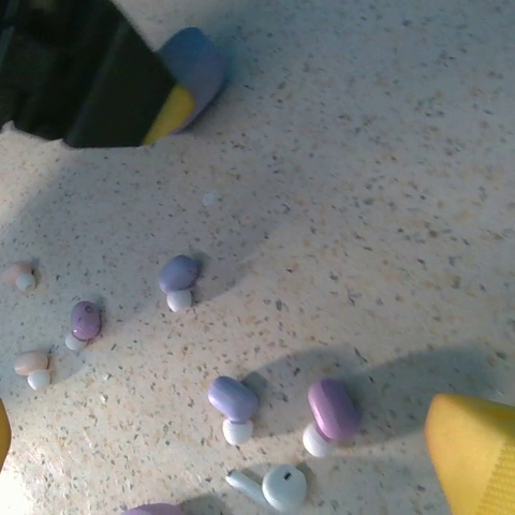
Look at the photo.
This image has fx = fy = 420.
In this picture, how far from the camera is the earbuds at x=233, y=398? ~16.9 cm
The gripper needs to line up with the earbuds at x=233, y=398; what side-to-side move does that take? Right 0.8 cm
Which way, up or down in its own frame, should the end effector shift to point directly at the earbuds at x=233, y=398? Down
